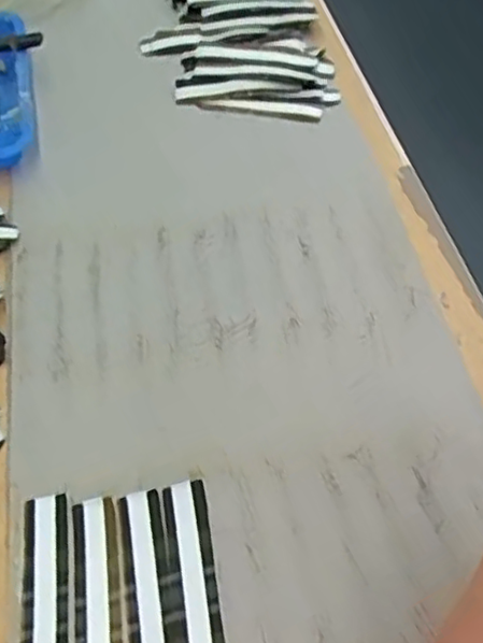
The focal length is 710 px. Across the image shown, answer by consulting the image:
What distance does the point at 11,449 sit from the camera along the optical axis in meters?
0.547

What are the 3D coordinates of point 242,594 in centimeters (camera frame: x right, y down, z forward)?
(0.1, 18.3, 45.8)

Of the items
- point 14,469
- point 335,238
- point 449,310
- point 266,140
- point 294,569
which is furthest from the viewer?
point 266,140

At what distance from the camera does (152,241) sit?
689 millimetres

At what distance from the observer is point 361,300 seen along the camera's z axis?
61.9 cm

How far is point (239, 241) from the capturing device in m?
0.674

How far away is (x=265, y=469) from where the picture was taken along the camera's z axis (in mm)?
521

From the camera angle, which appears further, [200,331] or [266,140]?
[266,140]

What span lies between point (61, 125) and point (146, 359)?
338mm

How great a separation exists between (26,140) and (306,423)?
42.6 cm

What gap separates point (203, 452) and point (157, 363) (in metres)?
0.097

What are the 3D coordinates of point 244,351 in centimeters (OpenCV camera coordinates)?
(0.3, 2.6, 59.4)

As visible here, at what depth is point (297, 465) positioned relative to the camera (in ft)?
1.704

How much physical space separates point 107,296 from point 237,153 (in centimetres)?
25.3

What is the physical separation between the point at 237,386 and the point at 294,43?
46.7cm

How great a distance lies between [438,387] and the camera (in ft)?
1.807

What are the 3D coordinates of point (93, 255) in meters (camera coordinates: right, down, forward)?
(-0.134, -0.057, 0.674)

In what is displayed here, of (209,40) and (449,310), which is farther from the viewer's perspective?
(209,40)

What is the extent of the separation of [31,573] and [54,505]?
5.1cm

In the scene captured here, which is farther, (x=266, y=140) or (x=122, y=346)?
(x=266, y=140)

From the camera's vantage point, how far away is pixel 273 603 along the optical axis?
1.480ft

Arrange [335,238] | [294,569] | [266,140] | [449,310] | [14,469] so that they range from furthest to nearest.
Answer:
[266,140] → [335,238] → [449,310] → [14,469] → [294,569]

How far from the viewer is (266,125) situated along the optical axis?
2.641 ft
